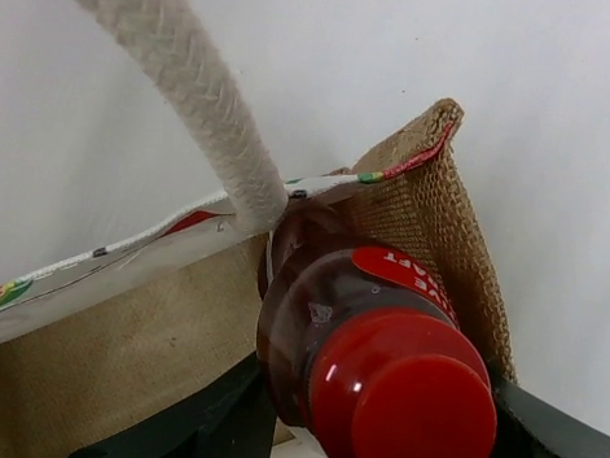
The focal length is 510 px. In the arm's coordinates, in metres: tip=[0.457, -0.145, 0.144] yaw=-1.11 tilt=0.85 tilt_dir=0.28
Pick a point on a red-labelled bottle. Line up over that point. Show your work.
Red-labelled bottle: pixel (371, 366)
Where the gripper would land: (362, 360)
Gap right in the image ~ -0.012 m
Gap up in the image ~ 0.010 m
Image right, in the arm's axes = (cos(yaw), sin(yaw)) = (cos(-1.11), sin(-1.11)) = (0.445, -0.896)
Image up, in the arm's axes = (-sin(yaw), cos(yaw)) = (0.896, 0.445)
Move = gap right * image right + gap up * image up = -0.012 * (0.445, -0.896) + 0.010 * (0.896, 0.445) = (0.004, 0.015) m
New position = tip + move = (0.457, -0.145) + (0.004, 0.015) = (0.461, -0.130) m
Distance to move = sqrt(0.004**2 + 0.015**2) = 0.016 m
Lined up before moving (within 0.02 m)? 0.016 < 0.02, so yes
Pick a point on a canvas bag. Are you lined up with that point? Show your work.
Canvas bag: pixel (83, 347)
Where the gripper would land: (362, 360)
Gap right in the image ~ -0.115 m
Gap up in the image ~ -0.010 m (measured in the arm's xy plane; from this camera angle, the point appears above the landing spot)
Image right, in the arm's axes = (cos(yaw), sin(yaw)) = (cos(-1.11), sin(-1.11)) = (0.445, -0.896)
Image up, in the arm's axes = (-sin(yaw), cos(yaw)) = (0.896, 0.445)
Move = gap right * image right + gap up * image up = -0.115 * (0.445, -0.896) + (-0.010) * (0.896, 0.445) = (-0.060, 0.099) m
New position = tip + move = (0.457, -0.145) + (-0.060, 0.099) = (0.397, -0.046) m
Distance to move = sqrt((-0.060)**2 + 0.099**2) = 0.116 m
Lined up (within 0.02 m)? 0.116 >= 0.02, so no
